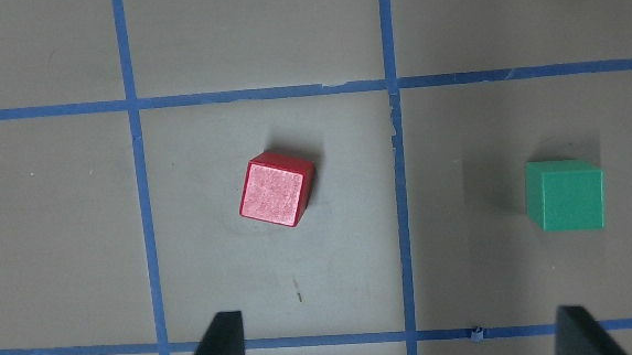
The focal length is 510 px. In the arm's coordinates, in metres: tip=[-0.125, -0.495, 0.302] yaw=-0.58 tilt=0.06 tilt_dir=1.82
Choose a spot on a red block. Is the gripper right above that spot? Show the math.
Red block: at (278, 179)
Going straight down, the gripper lands at: (386, 173)
Gap right in the image ≈ -0.089 m
Gap up in the image ≈ 0.004 m
Image right, in the arm's axes = (cos(yaw), sin(yaw)) = (cos(-0.58), sin(-0.58)) = (0.836, -0.548)
Image up, in the arm's axes = (-sin(yaw), cos(yaw)) = (0.548, 0.836)
Move = gap right × image right + gap up × image up = -0.089 × (0.836, -0.548) + 0.004 × (0.548, 0.836) = (-0.072, 0.052) m
New position = tip + move = (-0.125, -0.495) + (-0.072, 0.052) = (-0.197, -0.443) m
Length of the move = √((-0.072)² + 0.052²) = 0.089 m
Lined up (within 0.02 m)? 0.089 ≥ 0.02, so no
